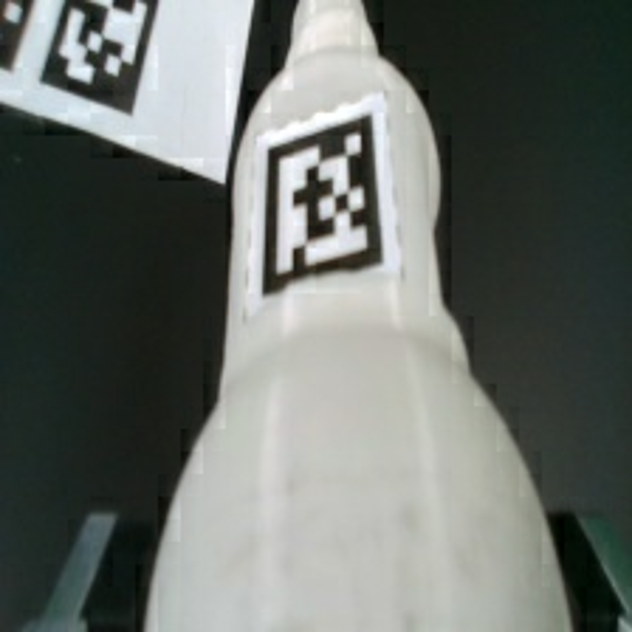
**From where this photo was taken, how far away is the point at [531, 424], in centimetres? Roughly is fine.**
22 cm

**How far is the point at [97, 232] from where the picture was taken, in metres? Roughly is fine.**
0.21 m

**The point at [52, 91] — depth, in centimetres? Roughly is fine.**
23 cm

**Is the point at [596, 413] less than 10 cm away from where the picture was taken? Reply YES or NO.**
NO

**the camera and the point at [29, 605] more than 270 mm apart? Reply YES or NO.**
NO

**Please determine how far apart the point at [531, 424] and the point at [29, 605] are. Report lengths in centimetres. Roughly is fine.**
22 cm

